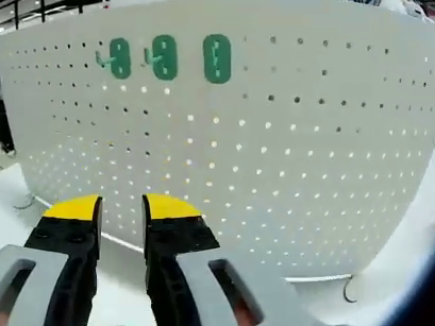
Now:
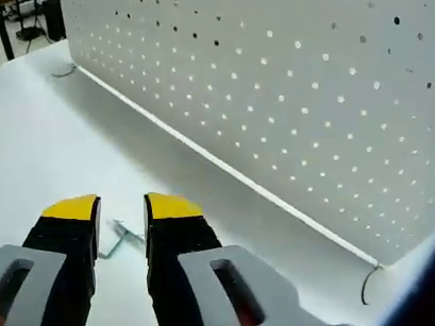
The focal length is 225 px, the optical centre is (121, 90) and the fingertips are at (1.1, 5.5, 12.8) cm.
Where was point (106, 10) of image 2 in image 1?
[63, 160]
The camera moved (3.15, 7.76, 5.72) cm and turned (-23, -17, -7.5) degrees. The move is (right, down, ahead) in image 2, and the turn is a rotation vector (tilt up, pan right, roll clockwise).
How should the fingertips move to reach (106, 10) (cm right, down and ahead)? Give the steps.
Same point in image 1: (63, 160)
Lens distortion: too large to triangulate
Depth by eye ≈ 31.5 cm
Right of the camera ≈ -2.2 cm
Down from the camera ≈ -11.9 cm
From the fingertips = (right, down, depth) − fingertips = (-2.2, -11.9, 31.5) − (1.1, 5.5, 12.8) = (-3.3, -17.4, 18.7) cm
If I closed now, would that point be between the fingertips? no
